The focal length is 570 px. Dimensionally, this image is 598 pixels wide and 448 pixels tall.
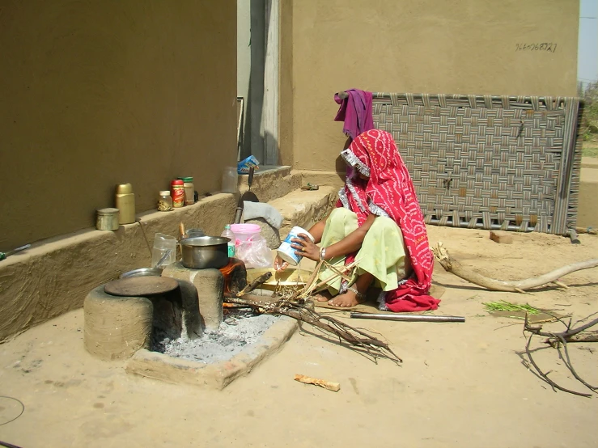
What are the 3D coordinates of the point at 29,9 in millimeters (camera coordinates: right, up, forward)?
(-1460, 1164, 3102)

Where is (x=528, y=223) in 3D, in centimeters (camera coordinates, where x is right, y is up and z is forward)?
(275, 0, 684)

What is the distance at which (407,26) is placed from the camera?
24.1 feet

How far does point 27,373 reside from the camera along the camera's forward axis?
8.84ft

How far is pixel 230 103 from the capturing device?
578cm

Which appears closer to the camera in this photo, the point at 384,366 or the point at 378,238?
the point at 384,366

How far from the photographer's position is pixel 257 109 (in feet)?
24.7

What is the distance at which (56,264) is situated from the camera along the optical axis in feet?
10.6

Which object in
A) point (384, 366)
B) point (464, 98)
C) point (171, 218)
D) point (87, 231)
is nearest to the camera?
point (384, 366)

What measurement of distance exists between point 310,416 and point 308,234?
1.60 metres

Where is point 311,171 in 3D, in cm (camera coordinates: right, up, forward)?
(17, 74, 798)

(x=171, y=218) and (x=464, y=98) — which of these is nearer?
(x=171, y=218)

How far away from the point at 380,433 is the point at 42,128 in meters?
2.44

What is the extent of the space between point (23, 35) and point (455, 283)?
11.8 ft

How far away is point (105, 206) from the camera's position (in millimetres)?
3859

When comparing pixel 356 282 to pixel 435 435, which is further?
pixel 356 282

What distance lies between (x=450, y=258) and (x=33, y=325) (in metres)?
3.30

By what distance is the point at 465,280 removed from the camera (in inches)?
187

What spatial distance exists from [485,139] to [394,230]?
11.6ft

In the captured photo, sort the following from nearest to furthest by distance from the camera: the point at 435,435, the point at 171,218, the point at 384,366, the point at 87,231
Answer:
the point at 435,435 < the point at 384,366 < the point at 87,231 < the point at 171,218

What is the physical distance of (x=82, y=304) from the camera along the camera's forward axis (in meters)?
3.50

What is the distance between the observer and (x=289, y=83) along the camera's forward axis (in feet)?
25.2

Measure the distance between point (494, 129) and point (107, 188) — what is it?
4.77 metres
